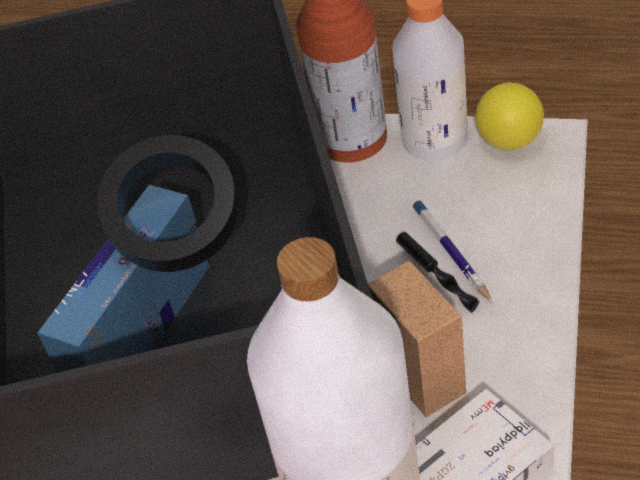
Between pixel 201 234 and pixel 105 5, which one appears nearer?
pixel 201 234

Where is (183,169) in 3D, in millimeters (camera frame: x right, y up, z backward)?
(-129, 67, -1107)

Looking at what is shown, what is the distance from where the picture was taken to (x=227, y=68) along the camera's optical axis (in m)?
1.08

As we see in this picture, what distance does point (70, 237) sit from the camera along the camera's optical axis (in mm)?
1066

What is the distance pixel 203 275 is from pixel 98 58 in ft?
0.72

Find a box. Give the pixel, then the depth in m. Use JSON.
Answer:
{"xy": [425, 336], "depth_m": 0.822}

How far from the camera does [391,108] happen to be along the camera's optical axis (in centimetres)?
224.2

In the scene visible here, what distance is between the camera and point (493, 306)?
37.59 inches

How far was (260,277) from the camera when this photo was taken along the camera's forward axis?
1.00 m

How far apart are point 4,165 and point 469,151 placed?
44.0cm

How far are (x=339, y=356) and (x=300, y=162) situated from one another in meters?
0.50

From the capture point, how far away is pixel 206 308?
98.8cm

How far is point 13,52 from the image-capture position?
3.370 feet

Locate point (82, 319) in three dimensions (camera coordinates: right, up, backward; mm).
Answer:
(-178, -60, -877)

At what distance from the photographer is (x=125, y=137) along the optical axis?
1.12 metres

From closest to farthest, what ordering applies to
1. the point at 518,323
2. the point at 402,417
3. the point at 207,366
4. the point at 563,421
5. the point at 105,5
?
1. the point at 402,417
2. the point at 207,366
3. the point at 563,421
4. the point at 518,323
5. the point at 105,5

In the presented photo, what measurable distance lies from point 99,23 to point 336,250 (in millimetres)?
306

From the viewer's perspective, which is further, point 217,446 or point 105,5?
point 105,5
